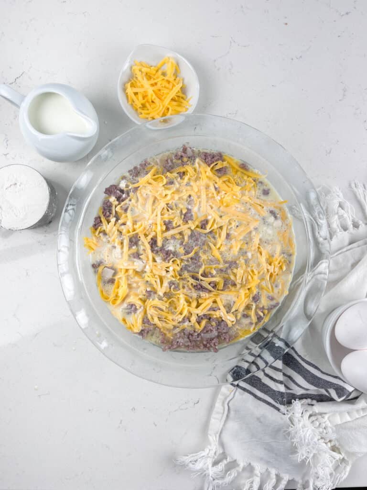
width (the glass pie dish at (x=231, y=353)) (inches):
10.3
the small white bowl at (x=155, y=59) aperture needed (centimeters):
7.6
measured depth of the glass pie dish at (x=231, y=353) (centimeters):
57.8
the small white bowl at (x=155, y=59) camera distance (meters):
0.587
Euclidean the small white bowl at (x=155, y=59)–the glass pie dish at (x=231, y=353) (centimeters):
29.8
